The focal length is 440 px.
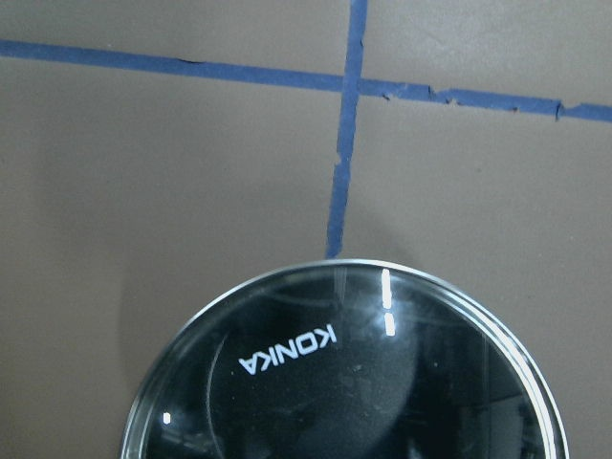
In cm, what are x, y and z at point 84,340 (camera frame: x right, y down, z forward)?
(-13.1, 6.5, 26.2)

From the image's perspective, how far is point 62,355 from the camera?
262mm

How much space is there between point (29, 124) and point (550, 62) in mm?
311

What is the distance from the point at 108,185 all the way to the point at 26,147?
54 mm

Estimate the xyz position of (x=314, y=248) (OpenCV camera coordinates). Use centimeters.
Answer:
(0.5, 1.0, 26.3)

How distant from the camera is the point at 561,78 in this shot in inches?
10.35

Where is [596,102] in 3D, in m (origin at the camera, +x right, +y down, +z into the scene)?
(0.173, -0.077, 0.263)

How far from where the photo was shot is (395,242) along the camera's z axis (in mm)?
263

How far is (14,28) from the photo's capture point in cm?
26.2

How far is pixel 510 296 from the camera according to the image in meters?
0.26

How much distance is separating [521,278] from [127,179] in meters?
0.24

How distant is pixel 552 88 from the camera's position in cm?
26.3

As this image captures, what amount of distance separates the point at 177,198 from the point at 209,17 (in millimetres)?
109

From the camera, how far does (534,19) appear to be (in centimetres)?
26.3

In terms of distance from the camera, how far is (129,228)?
263mm

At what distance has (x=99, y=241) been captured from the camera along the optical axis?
0.26 m

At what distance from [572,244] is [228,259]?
20.5cm

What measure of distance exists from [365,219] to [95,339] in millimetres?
175
